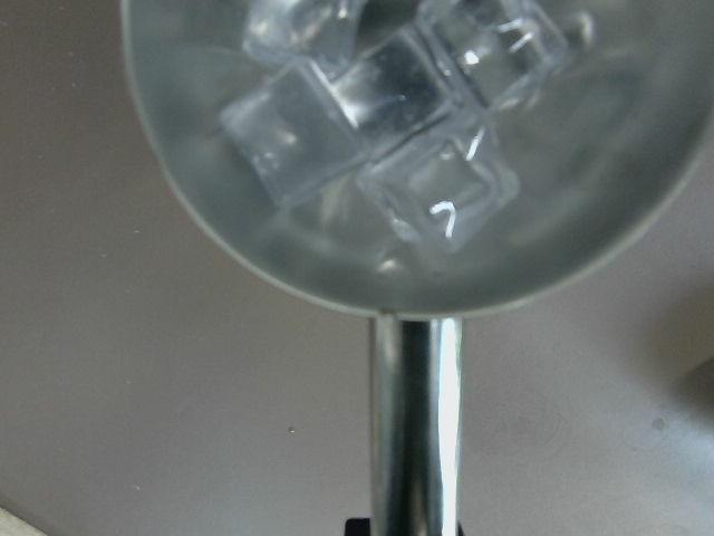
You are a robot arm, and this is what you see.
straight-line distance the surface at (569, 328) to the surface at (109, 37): 30.5 centimeters
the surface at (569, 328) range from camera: 33.1 centimeters
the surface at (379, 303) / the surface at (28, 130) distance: 20.6 centimeters
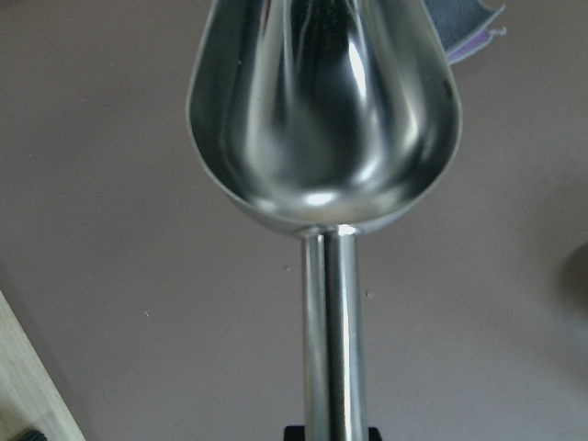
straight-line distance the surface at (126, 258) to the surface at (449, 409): 32.1 centimeters
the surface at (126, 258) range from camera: 36.1 centimeters
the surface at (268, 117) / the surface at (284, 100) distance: 0.7 centimeters
